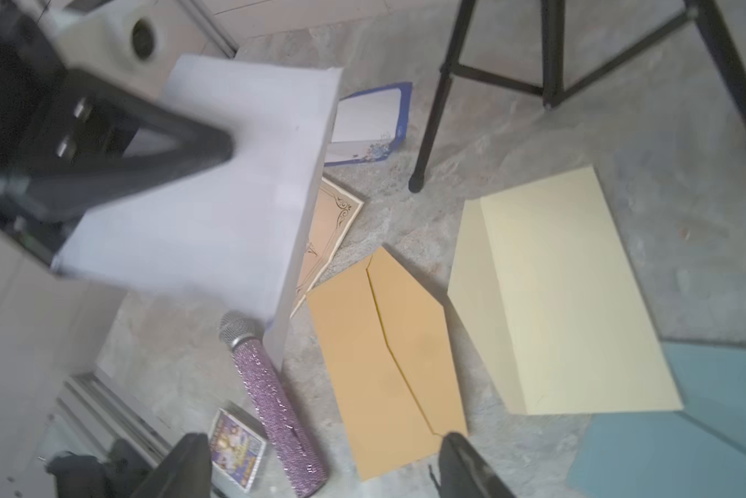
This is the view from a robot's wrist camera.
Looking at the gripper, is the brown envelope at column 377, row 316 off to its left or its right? right
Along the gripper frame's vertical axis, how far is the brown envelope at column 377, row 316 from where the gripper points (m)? down 0.201
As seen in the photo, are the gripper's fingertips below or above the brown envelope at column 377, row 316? below
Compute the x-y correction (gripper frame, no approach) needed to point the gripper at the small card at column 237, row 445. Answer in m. left 0.106, then down 0.349
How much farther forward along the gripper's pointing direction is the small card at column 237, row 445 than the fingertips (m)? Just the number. 0.252
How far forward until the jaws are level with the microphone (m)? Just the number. 0.339
